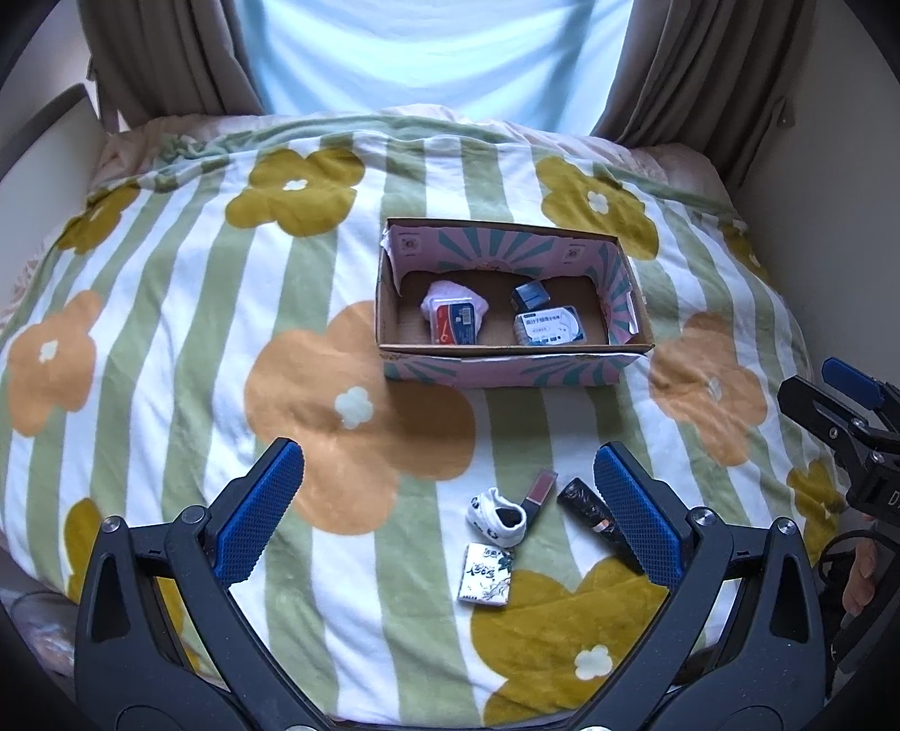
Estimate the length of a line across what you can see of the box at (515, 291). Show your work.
Real span ≈ 20.4 cm
Edges: (511, 386), (519, 225)
Span in pixels = sqrt((519 - 511)^2 + (386 - 225)^2) = 161 px
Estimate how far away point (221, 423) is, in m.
0.343
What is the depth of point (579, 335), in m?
0.433
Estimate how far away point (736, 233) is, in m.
0.682
